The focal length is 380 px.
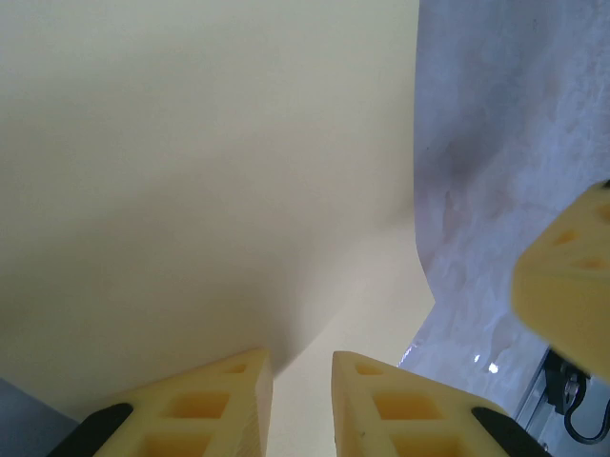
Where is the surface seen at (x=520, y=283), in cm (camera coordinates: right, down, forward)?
(4.5, 1.0, 7.5)

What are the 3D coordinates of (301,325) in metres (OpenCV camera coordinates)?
(0.001, 0.025, 0.100)

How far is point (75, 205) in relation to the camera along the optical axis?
62 millimetres

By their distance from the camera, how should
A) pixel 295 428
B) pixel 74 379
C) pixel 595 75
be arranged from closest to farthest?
1. pixel 74 379
2. pixel 295 428
3. pixel 595 75

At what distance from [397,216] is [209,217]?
66 millimetres

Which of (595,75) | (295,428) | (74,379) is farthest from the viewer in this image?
(595,75)

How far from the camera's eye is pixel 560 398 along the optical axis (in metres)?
0.28

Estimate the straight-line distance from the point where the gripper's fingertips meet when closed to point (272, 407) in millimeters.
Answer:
15

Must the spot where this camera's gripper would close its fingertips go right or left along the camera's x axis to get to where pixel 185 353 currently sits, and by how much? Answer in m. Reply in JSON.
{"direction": "left", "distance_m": 0.025}

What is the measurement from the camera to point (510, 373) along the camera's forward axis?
0.22 m

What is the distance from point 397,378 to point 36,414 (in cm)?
6.5

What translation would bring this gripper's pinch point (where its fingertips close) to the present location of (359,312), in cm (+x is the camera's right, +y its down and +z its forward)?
(1.8, -0.9, 2.2)

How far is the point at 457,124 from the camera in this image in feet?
0.44

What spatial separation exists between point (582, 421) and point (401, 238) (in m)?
0.27

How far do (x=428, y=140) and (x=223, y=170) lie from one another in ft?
0.25

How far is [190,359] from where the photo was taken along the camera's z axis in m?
0.08

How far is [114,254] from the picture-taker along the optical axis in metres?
0.07

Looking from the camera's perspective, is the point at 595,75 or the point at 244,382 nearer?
the point at 244,382

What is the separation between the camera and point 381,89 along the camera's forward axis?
10.5 cm

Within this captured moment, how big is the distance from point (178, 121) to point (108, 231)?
2.4 cm

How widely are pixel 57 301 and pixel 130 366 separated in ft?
0.06

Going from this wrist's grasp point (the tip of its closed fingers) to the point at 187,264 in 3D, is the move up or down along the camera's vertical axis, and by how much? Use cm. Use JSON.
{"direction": "up", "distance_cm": 2.8}

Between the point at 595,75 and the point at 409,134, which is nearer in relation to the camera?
the point at 409,134

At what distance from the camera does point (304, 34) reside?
85mm

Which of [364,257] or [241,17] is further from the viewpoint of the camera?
[364,257]

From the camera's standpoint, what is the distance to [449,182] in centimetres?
13.7

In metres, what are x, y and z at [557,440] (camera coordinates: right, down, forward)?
(0.220, 0.178, 0.316)
